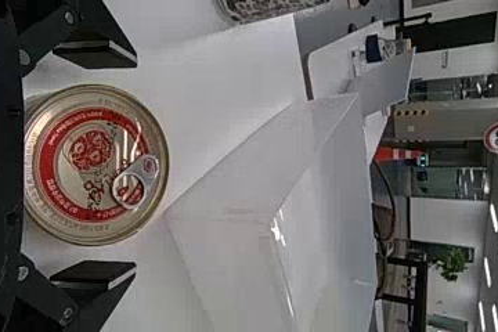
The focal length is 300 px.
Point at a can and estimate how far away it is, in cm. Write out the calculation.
Location: (97, 161)
Edges: (96, 85), (96, 245)
Size in pixels = 245 - 85 = 160 px
Physical size ≈ 7.7 cm
Depth = focal length * physical size / size in pixels = 300 * 7.7 / 160 = 14.4 cm
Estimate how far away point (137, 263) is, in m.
0.197
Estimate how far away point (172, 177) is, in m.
0.222
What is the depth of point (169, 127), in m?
0.220
